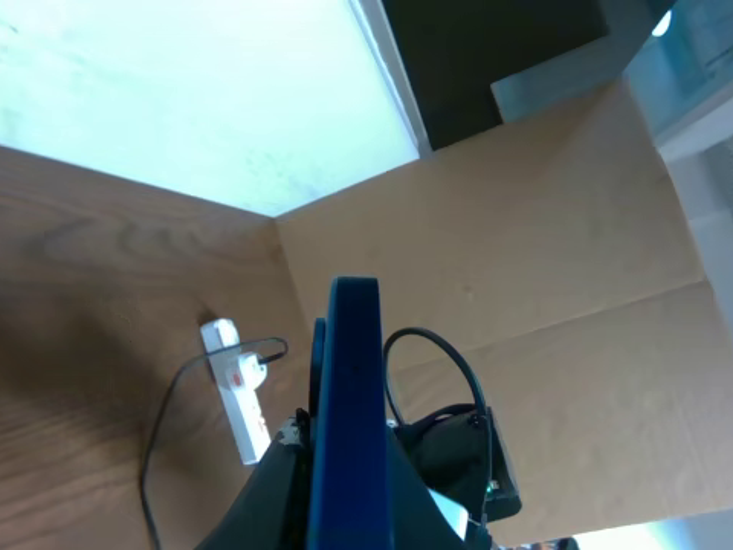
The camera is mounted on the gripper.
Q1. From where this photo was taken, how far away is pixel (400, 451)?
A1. 8.1 cm

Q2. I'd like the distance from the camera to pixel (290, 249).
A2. 111.2 cm

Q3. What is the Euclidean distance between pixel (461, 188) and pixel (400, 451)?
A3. 97.3 cm

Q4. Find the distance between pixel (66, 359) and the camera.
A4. 45.2 cm

